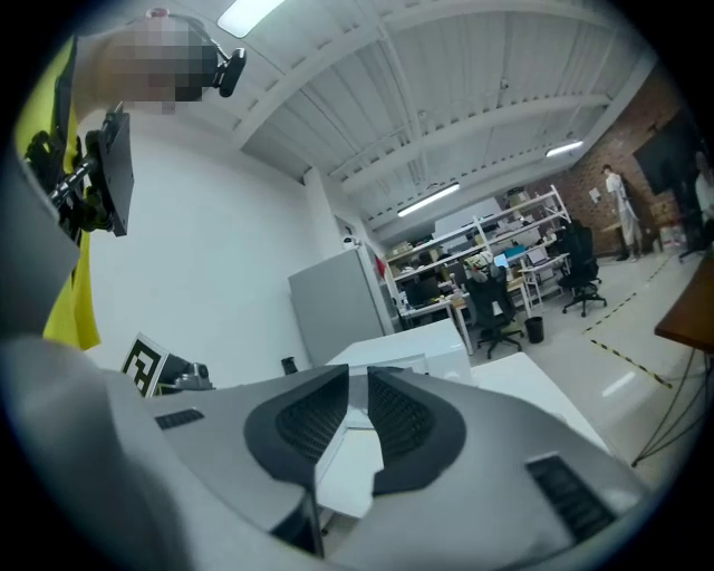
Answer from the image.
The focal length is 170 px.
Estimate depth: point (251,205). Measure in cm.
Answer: 108.2 centimetres
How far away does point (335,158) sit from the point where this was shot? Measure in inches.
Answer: 71.6 inches
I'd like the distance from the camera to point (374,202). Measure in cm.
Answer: 313.1 centimetres
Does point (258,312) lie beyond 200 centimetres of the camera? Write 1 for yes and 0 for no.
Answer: 0
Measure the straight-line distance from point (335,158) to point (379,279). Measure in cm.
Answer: 179.9 centimetres
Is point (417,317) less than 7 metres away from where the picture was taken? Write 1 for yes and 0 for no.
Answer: 1
